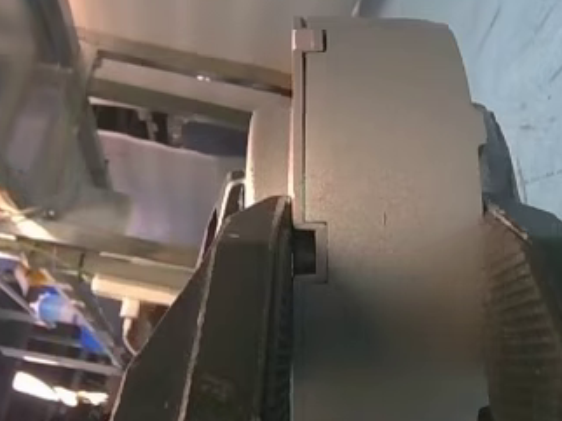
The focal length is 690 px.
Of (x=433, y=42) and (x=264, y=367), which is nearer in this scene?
(x=264, y=367)

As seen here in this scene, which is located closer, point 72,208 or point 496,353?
point 496,353

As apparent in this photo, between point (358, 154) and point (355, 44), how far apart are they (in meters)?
0.021

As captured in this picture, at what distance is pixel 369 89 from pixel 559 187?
18.4 cm

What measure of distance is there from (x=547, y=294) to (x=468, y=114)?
3.5 centimetres

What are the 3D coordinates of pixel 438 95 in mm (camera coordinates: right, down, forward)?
(23, -17, 100)

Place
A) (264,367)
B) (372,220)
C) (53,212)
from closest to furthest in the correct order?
(264,367), (372,220), (53,212)

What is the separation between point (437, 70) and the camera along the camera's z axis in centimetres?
10.2

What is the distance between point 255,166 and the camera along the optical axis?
0.105m

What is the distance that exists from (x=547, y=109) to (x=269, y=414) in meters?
0.253

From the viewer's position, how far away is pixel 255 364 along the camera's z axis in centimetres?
6.7

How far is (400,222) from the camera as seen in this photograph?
9.0 centimetres

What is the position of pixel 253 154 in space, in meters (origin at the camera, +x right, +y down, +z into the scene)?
(-0.004, -0.009, 0.107)

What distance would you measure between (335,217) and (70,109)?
91.8cm

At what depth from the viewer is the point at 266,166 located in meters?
0.103

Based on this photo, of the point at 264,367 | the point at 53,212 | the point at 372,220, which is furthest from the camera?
the point at 53,212

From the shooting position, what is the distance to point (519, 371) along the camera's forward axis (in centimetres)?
7.7

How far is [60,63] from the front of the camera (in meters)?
0.877

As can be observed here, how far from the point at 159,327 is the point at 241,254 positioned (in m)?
0.012

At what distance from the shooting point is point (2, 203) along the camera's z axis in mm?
846

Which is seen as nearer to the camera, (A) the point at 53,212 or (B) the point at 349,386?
(B) the point at 349,386

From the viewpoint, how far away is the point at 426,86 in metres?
0.101

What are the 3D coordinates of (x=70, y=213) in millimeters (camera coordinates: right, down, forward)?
(-276, 3, 916)
